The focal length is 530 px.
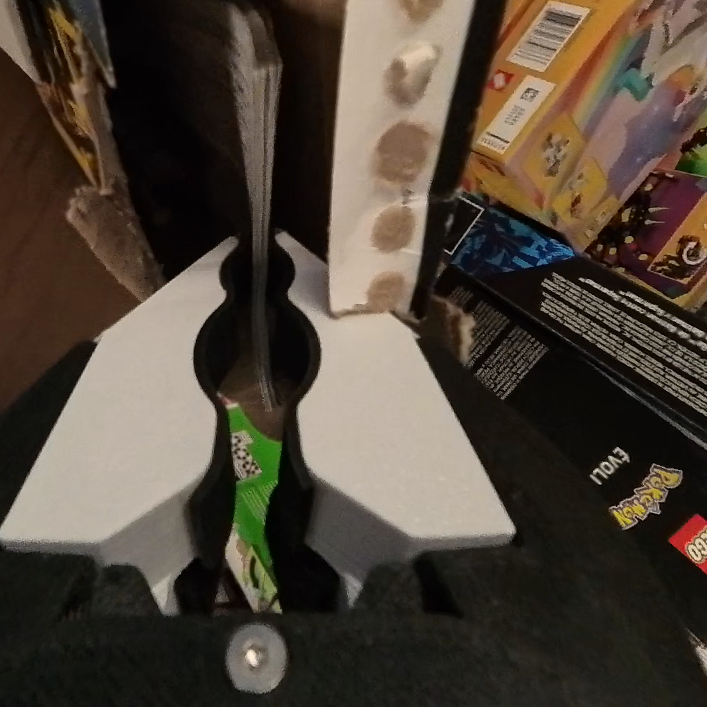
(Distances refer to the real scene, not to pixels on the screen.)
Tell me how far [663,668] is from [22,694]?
2.41 inches

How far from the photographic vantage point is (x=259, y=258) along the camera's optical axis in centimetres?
11.6

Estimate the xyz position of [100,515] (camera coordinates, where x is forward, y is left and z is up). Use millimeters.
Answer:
(66, 33, -20)

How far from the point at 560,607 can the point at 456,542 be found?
1.2cm

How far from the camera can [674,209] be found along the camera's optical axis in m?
0.41

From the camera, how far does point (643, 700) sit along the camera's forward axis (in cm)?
6.1

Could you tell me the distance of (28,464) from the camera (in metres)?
0.07

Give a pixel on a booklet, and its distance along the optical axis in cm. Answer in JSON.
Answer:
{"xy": [258, 146], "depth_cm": 9.2}

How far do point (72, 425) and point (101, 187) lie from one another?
0.230ft

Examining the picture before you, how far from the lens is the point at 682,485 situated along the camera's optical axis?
31.3cm

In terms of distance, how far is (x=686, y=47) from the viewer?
0.29 m

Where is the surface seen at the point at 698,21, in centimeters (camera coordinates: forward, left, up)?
(28.3, -16.9, 17.1)

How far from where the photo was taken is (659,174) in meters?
0.41

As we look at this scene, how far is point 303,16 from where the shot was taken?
0.242 ft
